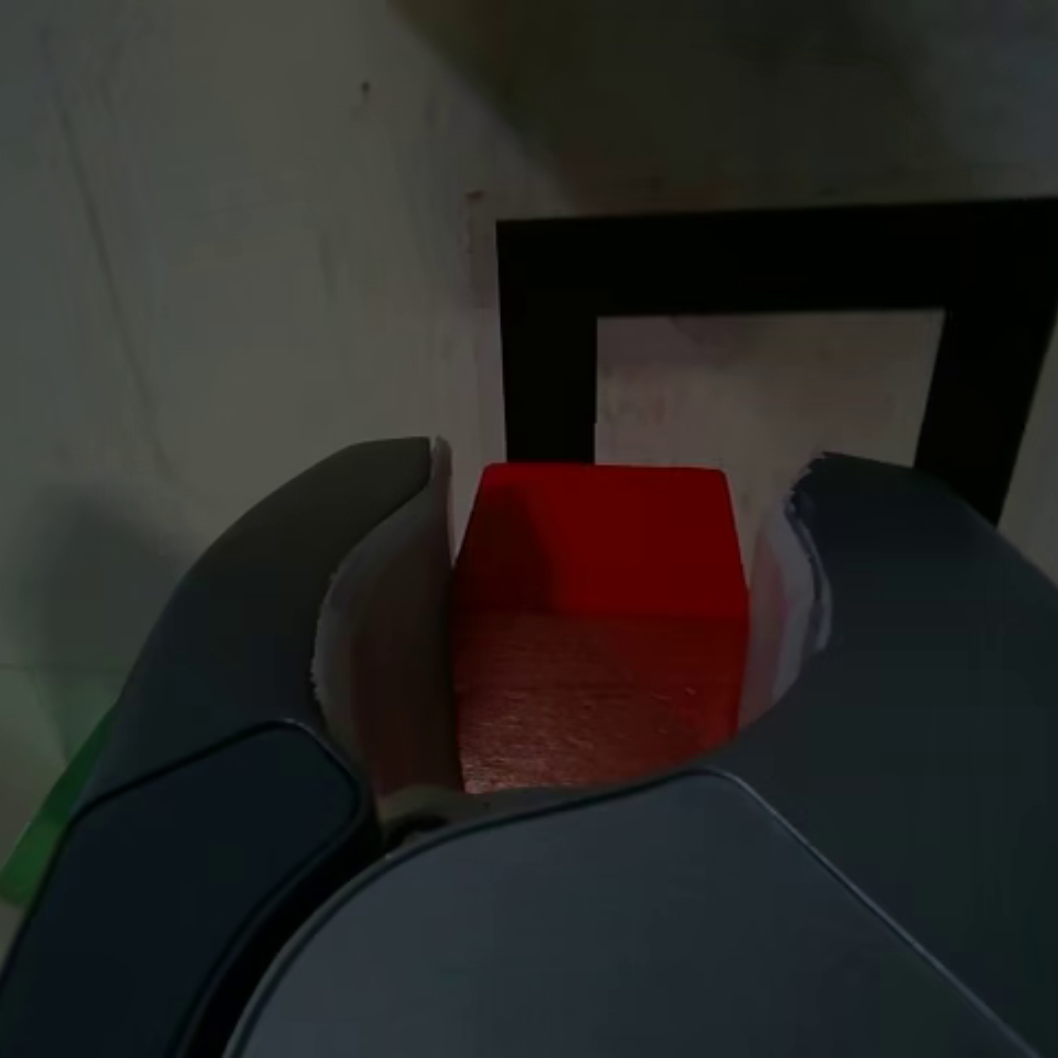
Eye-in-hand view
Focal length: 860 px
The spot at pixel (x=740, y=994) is 5.1 inches above the tabletop.
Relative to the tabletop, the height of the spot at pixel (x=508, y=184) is 0.0 inches.
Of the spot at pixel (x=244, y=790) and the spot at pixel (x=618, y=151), the spot at pixel (x=618, y=151) is lower.
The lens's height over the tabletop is 6.4 inches.
